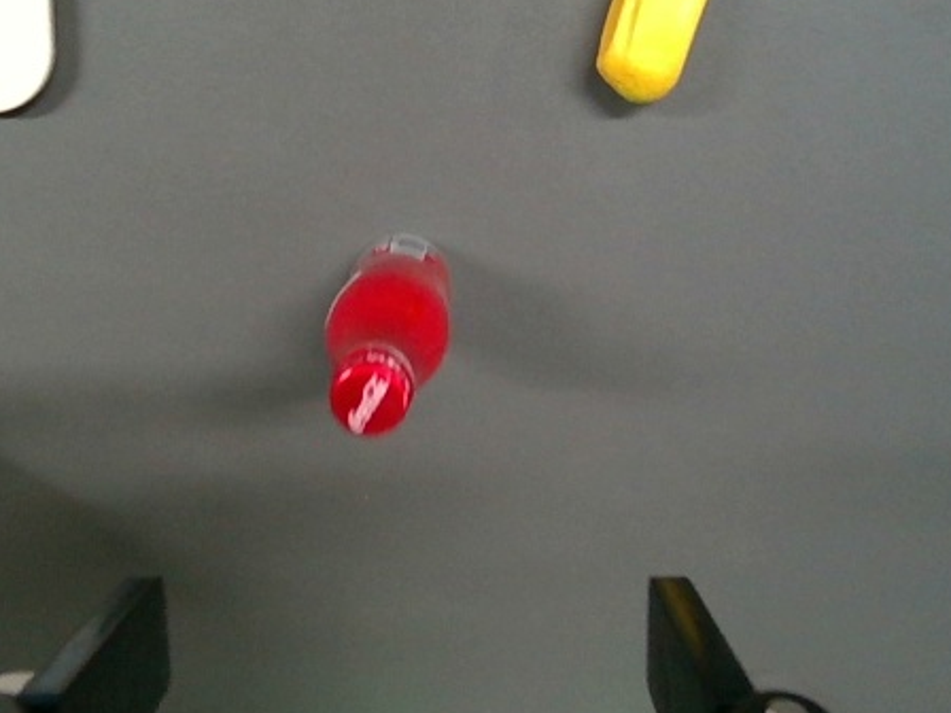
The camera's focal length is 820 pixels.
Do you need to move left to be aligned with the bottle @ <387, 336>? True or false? true
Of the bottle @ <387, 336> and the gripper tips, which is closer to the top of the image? the bottle @ <387, 336>
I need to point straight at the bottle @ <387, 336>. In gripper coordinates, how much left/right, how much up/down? left: 1.4 centimetres, up: 2.6 centimetres
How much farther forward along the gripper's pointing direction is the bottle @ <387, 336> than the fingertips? 14.7 centimetres
